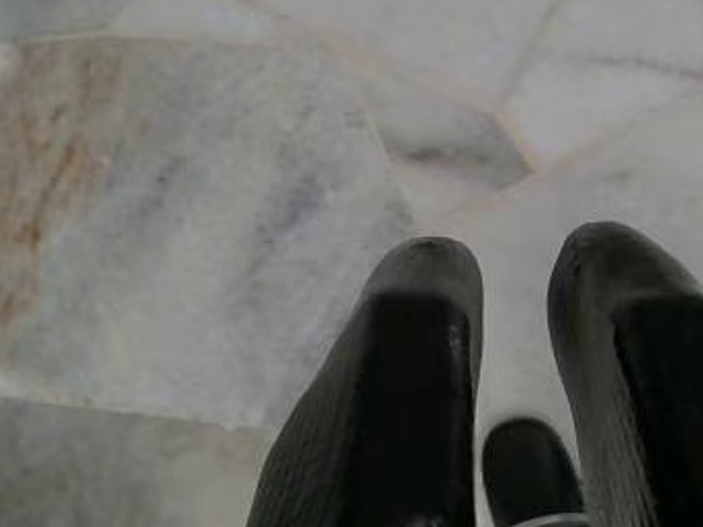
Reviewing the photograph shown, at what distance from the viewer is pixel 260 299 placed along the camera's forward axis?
28.00 inches

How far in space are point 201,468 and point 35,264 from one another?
9.07 inches

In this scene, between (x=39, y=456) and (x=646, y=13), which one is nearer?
(x=646, y=13)

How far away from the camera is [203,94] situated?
2.395 ft

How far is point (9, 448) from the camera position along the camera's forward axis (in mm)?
762

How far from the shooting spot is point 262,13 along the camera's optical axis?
72.0 centimetres

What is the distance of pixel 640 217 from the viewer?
0.640 meters

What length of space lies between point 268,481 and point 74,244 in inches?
28.23

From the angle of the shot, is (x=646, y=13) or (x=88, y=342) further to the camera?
(x=88, y=342)

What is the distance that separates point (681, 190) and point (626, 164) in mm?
49

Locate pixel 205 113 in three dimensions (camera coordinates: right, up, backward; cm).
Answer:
(-12.4, 13.0, -72.9)

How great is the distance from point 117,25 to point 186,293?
0.247 m

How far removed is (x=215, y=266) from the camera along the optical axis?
722 millimetres

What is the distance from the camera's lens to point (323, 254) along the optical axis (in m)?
0.699

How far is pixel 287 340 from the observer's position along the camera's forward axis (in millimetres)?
705

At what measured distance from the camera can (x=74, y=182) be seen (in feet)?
2.480

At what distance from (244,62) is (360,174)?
144 mm

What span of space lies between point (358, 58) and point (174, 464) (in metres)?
0.374

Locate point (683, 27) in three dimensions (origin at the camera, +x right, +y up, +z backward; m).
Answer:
(0.270, 0.192, -0.638)

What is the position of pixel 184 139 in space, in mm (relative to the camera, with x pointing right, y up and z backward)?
(-141, 107, -732)
